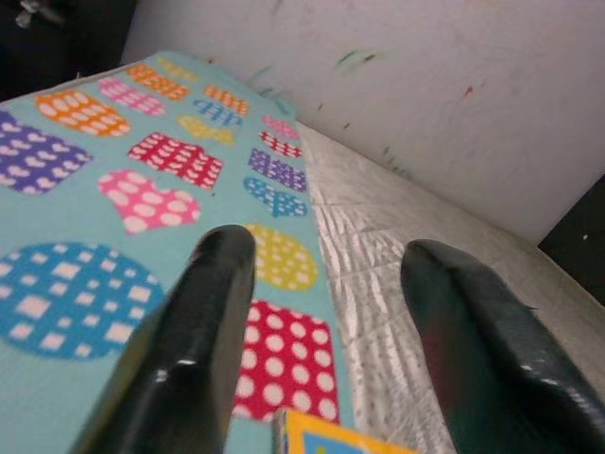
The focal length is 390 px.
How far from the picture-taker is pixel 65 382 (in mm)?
251

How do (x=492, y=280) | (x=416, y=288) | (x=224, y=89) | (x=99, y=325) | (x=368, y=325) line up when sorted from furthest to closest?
(x=224, y=89) → (x=368, y=325) → (x=99, y=325) → (x=416, y=288) → (x=492, y=280)

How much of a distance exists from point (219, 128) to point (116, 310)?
56.6 centimetres

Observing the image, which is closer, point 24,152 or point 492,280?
point 492,280

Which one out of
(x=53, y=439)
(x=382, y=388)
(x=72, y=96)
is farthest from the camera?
(x=72, y=96)

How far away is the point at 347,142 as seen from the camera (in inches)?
54.78

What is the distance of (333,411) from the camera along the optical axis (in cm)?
34.3

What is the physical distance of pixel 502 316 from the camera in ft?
0.21

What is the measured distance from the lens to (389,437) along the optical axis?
13.93 inches

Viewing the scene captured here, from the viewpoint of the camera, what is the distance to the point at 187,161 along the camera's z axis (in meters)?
0.61

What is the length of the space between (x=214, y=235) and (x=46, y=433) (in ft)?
0.71

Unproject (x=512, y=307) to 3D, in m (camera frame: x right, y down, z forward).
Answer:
(0.036, 0.014, 0.067)

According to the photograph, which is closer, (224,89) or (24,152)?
(24,152)

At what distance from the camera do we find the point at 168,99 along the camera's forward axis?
0.80m

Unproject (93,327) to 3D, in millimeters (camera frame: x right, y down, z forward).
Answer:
(-164, 77, 293)

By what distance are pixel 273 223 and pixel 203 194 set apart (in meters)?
0.11

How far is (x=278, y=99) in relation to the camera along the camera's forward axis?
50.46 inches

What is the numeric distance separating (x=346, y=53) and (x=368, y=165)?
14.57 inches

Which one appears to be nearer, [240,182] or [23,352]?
[23,352]

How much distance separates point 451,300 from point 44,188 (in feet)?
1.44

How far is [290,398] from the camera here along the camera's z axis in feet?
1.09

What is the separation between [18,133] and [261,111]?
0.72 m

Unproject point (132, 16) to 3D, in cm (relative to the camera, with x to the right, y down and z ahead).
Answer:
(-52.6, -63.0, 115.0)
